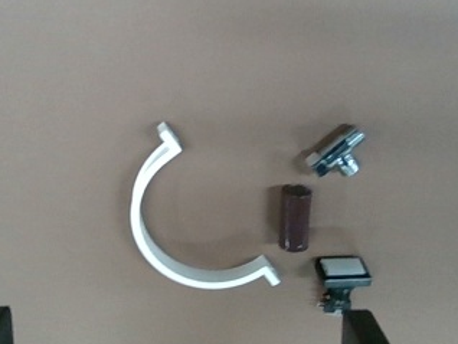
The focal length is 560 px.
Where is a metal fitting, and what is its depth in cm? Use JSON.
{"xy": [337, 153], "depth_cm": 52.7}
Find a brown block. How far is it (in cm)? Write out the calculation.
Pixel: (293, 216)
Endpoints: (293, 252), (295, 185)
Apparent size = √((295 - 293)² + (252 - 185)²) = 67 px
True size ≈ 6.6 cm
Distance from the camera = focal length · true size / apparent size = 560 · 6.6 / 67 = 55.2 cm
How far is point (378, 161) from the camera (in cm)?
55.5
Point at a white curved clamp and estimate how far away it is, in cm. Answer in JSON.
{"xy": [159, 255], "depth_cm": 54.9}
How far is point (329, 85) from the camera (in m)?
0.527
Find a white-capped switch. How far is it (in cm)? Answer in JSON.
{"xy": [343, 275], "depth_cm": 55.7}
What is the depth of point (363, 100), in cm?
53.5
